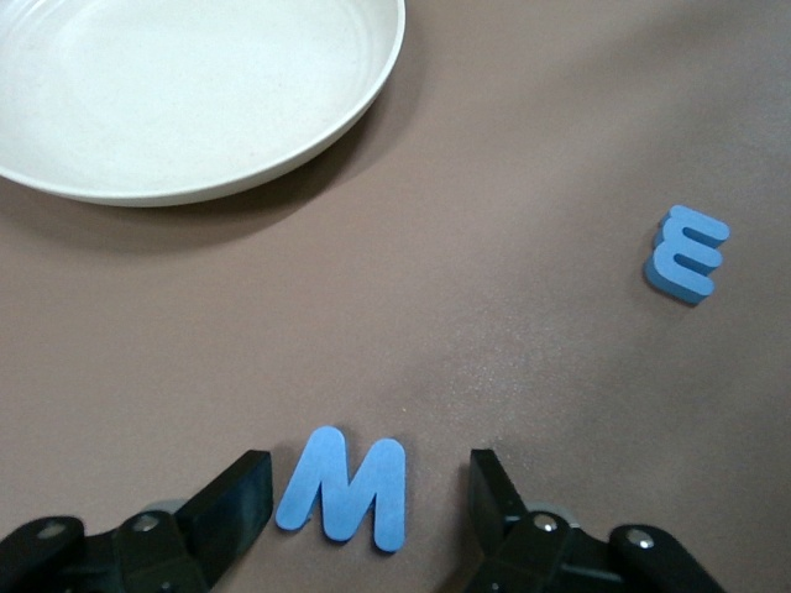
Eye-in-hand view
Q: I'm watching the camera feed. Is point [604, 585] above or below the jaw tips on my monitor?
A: below
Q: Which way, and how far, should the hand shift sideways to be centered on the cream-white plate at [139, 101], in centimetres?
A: 10.7 centimetres to the left
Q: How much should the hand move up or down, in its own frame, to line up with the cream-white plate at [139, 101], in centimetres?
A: 14.7 centimetres up
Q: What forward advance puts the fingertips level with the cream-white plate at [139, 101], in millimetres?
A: 62 millimetres
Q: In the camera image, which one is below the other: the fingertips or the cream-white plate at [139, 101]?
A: the fingertips
